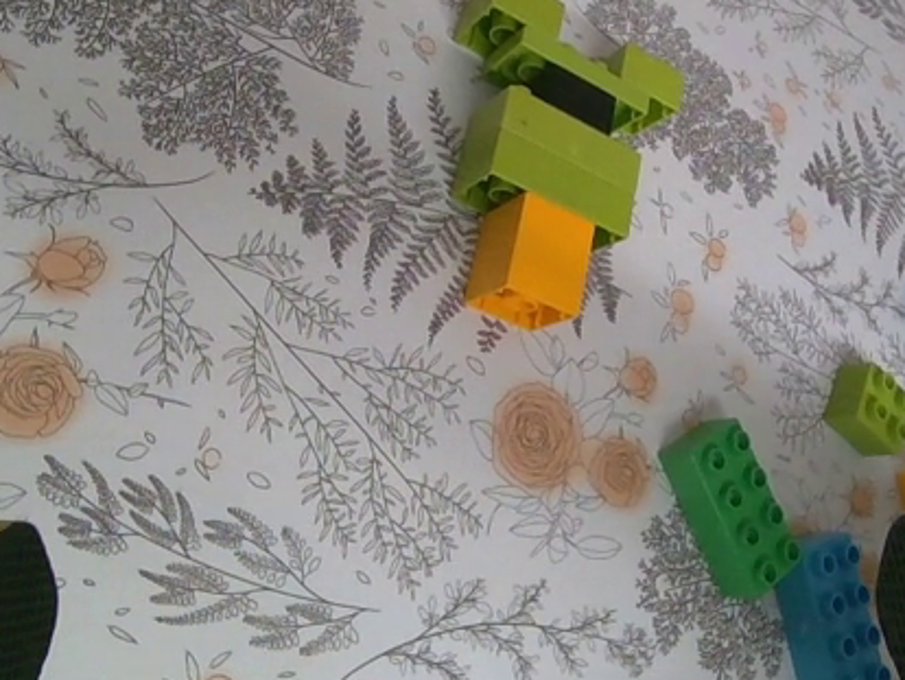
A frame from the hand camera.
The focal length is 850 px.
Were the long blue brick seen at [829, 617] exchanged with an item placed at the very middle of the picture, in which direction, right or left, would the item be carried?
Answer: right
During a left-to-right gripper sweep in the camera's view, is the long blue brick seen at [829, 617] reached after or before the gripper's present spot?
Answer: after
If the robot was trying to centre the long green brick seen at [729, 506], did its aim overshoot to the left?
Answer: yes
